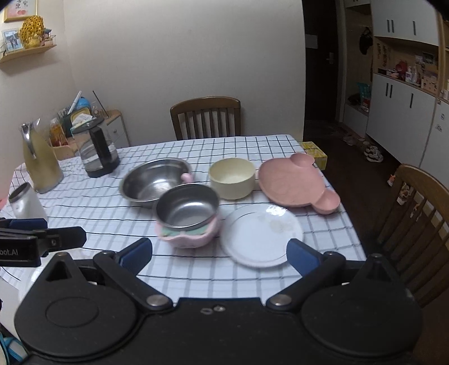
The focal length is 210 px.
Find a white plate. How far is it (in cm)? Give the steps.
Position in the image: (261, 233)
Edges: (220, 235), (303, 235)
Size in the image = 303 − 220 = 83 px
Real size ≈ 15.9 cm
Depth = focal length × real size ÷ size in the image = 210 × 15.9 ÷ 83 = 40.2 cm
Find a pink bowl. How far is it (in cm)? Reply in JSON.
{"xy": [188, 213], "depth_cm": 41.4}
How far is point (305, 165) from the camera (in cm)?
53.2
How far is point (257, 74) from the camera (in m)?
1.155
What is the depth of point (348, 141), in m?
2.251
